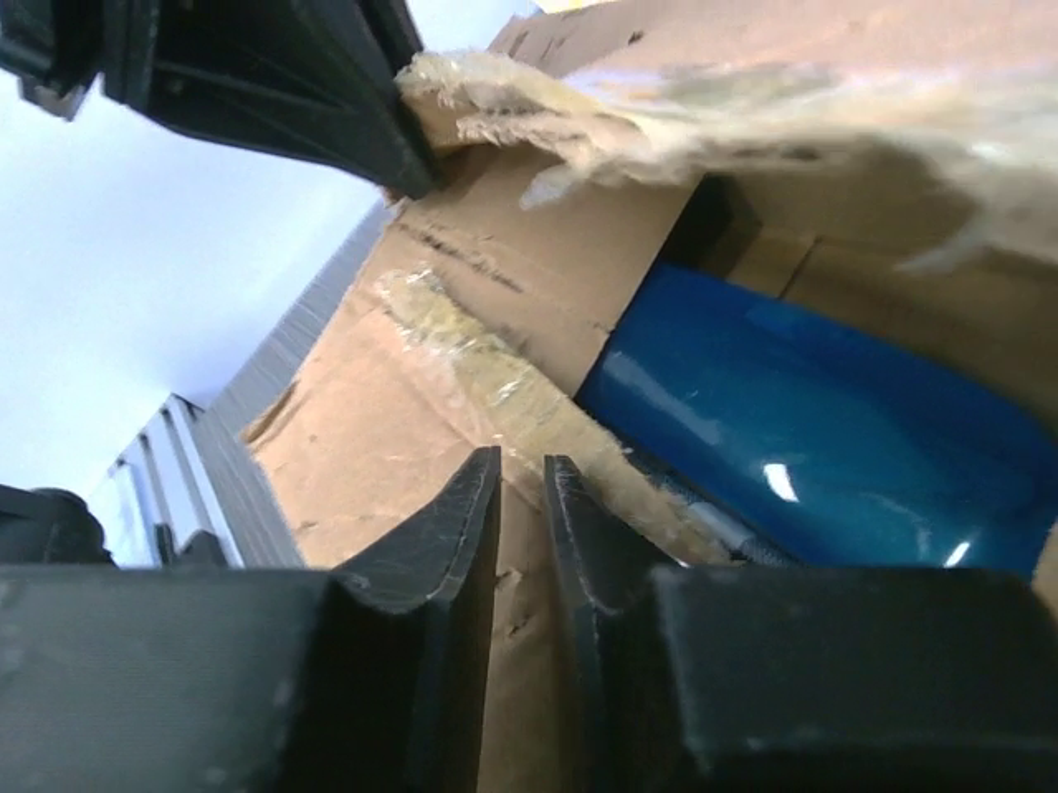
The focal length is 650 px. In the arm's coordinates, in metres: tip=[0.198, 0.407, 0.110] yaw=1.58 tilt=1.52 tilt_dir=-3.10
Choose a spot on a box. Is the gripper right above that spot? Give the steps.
Box: at (369, 430)
Where the gripper would land: (686, 598)
Gap right in the image ≈ -0.048 m
Gap up in the image ≈ 0.025 m
Image right, in the arm's axes = (cos(yaw), sin(yaw)) = (cos(1.58), sin(1.58)) = (-0.009, 1.000)
Image up, in the arm's axes = (-sin(yaw), cos(yaw)) = (-1.000, -0.009)
Move = gap right × image right + gap up × image up = -0.048 × (-0.009, 1.000) + 0.025 × (-1.000, -0.009) = (-0.025, -0.048) m
Goal = tip + move = (0.198, 0.407) + (-0.025, -0.048) = (0.173, 0.359) m
Distance to move = √((-0.025)² + (-0.048)²) = 0.054 m
Lined up (within 0.02 m)? 0.054 ≥ 0.02, so no
